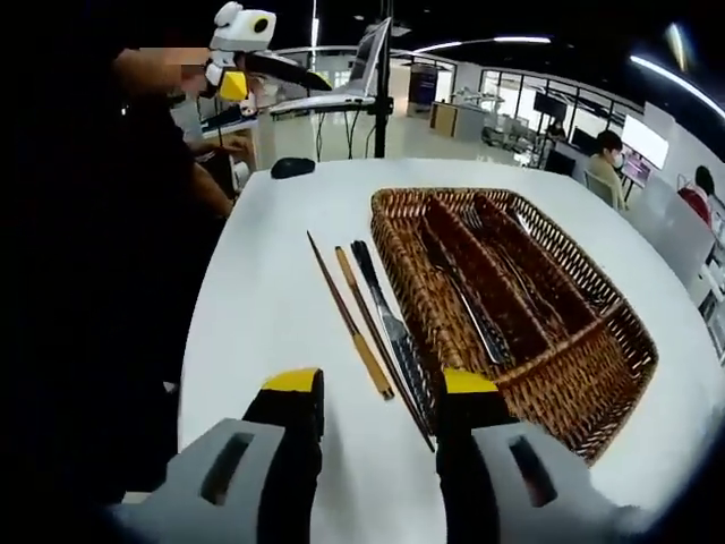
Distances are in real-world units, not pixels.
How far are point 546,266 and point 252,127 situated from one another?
1.969 m

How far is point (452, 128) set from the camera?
419.2 centimetres

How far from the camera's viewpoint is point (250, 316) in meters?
0.208

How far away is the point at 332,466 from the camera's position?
4.68 inches

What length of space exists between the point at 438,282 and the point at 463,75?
7013mm

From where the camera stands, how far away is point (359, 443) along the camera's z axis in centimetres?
13.4

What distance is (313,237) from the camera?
0.305m

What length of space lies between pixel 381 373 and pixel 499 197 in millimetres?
327

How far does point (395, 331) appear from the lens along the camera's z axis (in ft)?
0.683

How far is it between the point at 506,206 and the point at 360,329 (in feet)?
1.050

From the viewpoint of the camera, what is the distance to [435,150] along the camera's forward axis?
3.639m

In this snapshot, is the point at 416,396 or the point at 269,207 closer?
the point at 416,396

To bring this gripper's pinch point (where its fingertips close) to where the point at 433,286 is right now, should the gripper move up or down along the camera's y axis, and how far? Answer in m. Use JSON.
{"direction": "up", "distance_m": 0.034}

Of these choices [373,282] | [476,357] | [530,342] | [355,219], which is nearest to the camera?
[530,342]

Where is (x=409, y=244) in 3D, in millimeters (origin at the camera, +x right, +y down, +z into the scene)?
(42, -26, 295)

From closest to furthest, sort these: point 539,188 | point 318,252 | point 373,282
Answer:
point 373,282 < point 318,252 < point 539,188

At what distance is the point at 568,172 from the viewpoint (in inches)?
116.70

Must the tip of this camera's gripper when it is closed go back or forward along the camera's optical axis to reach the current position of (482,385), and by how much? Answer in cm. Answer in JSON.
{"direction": "back", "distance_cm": 4.1}

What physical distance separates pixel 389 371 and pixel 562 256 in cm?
28.7

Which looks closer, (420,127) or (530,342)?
(530,342)

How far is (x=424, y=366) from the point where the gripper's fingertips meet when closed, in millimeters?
63

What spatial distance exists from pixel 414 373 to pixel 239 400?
14.5 cm

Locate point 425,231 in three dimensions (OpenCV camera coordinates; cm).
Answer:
(6.6, -4.5, 31.3)

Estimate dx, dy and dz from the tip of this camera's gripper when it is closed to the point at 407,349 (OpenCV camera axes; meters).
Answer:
(0.015, 0.017, 0.067)

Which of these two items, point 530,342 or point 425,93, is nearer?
point 530,342

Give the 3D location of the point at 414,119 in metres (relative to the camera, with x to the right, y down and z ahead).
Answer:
(1.009, -3.867, 5.469)

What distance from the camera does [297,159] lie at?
473 millimetres
